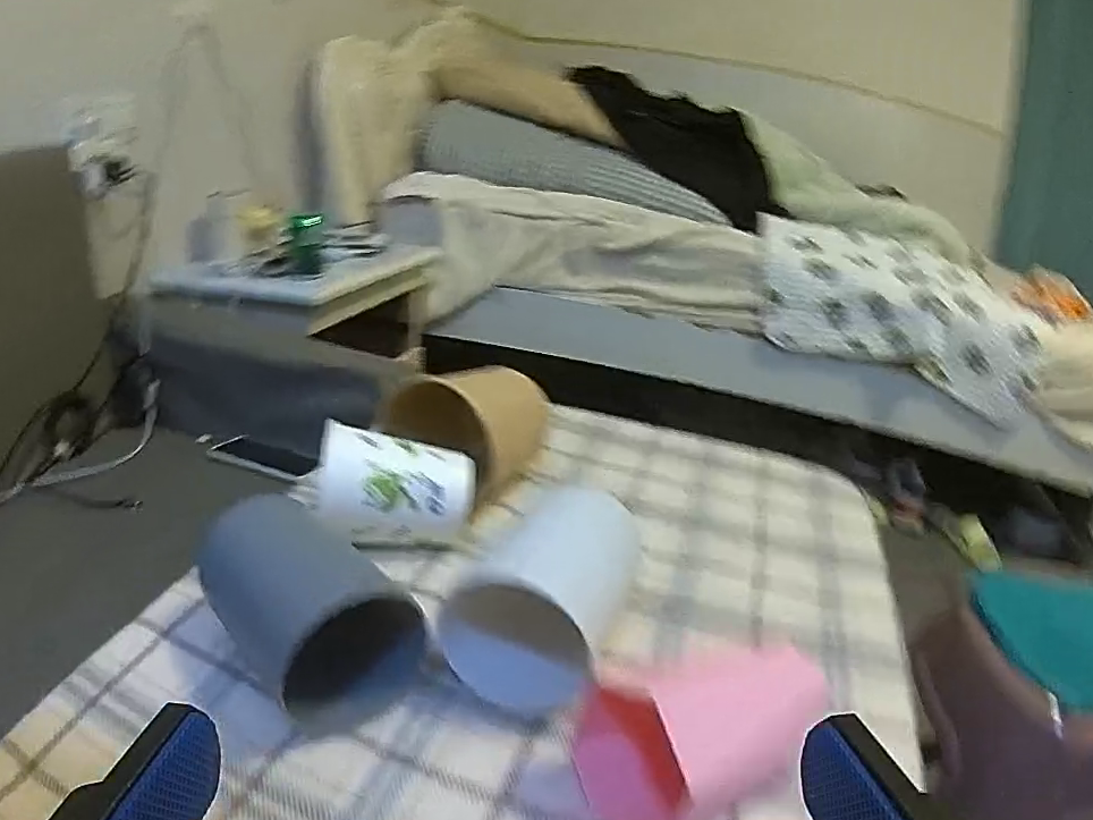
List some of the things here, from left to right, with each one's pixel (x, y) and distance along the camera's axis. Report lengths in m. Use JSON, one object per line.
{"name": "black smartphone", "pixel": [282, 462], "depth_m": 0.891}
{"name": "green can", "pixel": [303, 234], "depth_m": 1.062}
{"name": "dark gray cylinder cup", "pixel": [318, 623], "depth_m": 0.247}
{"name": "white paper cup", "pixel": [370, 487], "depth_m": 0.368}
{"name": "white bedside table", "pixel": [371, 304], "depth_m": 1.283}
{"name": "brown cardboard cylinder", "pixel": [494, 416], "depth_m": 0.411}
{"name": "white paper cup", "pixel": [523, 627], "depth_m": 0.308}

